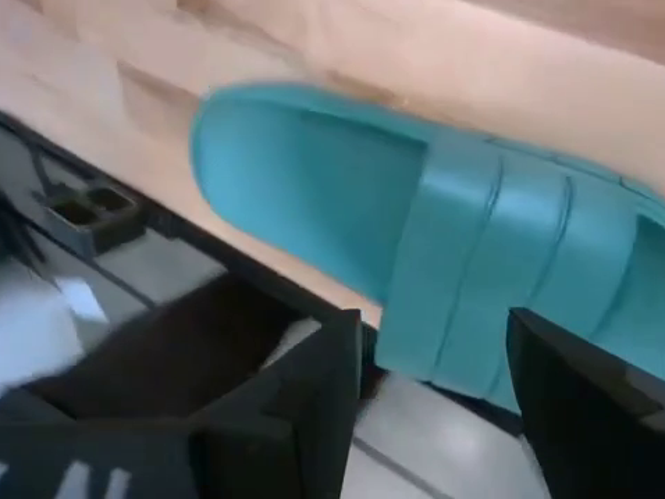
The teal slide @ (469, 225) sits 2.1 in from the gripper's fingertips.
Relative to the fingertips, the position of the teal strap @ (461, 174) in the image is higher.
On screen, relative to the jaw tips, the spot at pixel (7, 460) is lower.
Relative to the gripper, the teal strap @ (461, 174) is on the right.
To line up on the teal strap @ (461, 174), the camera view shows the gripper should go up.
